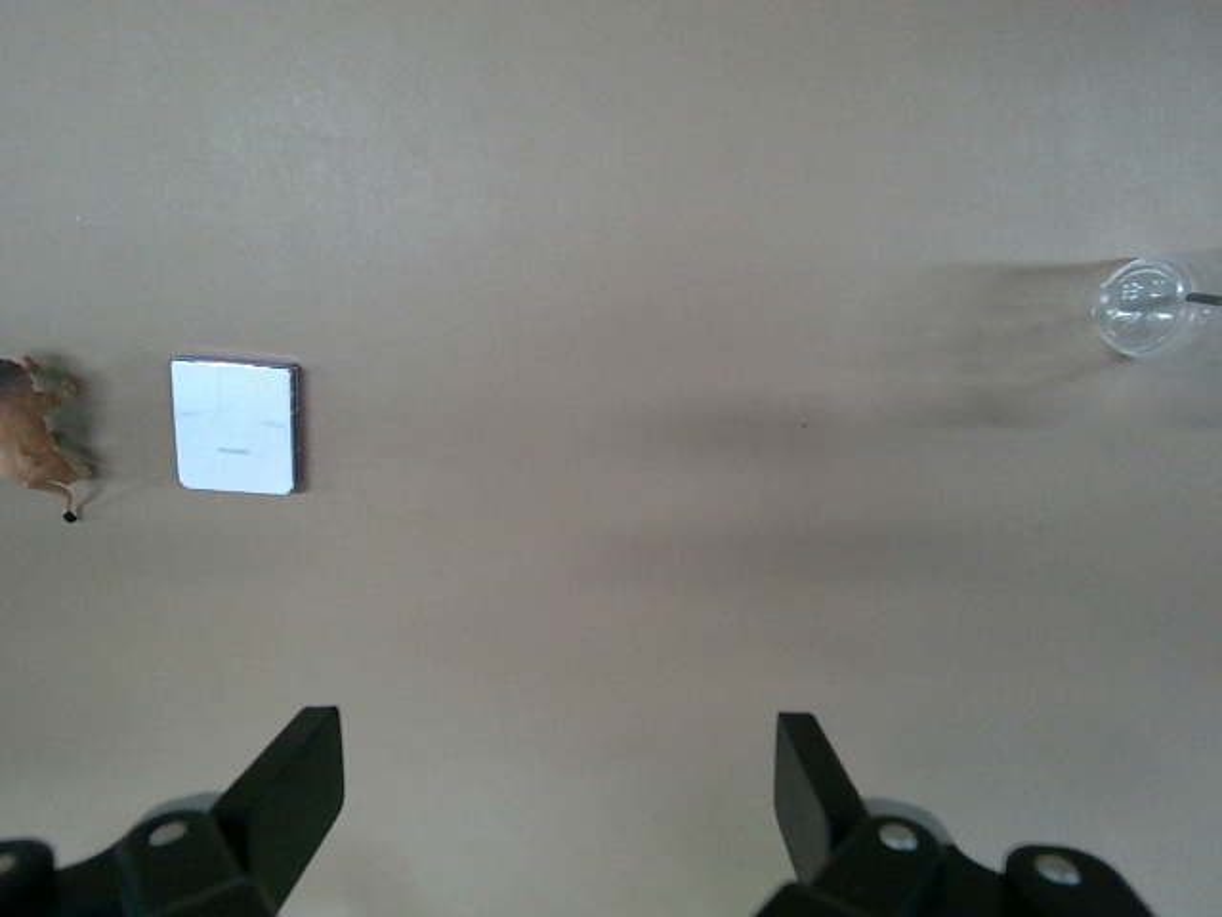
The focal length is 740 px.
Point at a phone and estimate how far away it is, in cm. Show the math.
Position in the image: (237, 425)
Opposite edges: (234, 360), (234, 491)
Apparent size = 491 - 360 = 131 px
Actual size ≈ 8.6 cm
Distance = focal length * actual size / apparent size = 740 * 8.6 / 131 = 48.6 cm
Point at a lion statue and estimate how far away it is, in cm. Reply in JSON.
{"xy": [35, 436], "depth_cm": 45.6}
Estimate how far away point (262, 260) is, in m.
0.46
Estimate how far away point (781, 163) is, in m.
0.45
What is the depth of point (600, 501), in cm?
50.4
